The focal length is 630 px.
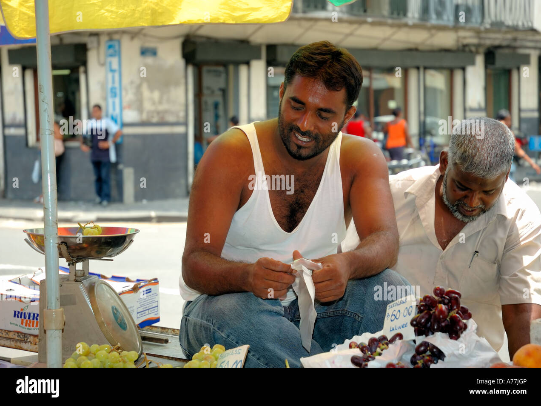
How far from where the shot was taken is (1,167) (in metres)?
14.5

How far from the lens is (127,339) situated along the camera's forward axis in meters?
2.75

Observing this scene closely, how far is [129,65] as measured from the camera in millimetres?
13074

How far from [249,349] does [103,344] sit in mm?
545

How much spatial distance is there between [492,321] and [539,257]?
436 millimetres

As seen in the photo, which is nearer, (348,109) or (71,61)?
(348,109)

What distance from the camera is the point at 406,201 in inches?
127

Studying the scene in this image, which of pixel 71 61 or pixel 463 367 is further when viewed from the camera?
pixel 71 61

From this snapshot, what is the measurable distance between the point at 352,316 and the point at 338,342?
0.14m

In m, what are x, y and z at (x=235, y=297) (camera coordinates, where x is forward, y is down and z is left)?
(2.41, 0.36, 0.13)

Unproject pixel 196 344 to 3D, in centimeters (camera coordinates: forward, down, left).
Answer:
(251, 56, 29)

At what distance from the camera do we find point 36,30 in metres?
2.08

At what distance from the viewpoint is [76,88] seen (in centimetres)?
1373

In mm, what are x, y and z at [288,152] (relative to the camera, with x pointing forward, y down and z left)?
(2771, -222, -80)

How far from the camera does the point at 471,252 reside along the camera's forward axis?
301 cm

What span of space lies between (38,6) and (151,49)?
38.0 ft

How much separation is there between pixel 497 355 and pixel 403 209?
147cm

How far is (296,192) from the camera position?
9.07 feet

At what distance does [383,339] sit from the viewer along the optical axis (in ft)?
6.15

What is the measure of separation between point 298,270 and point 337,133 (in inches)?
34.1
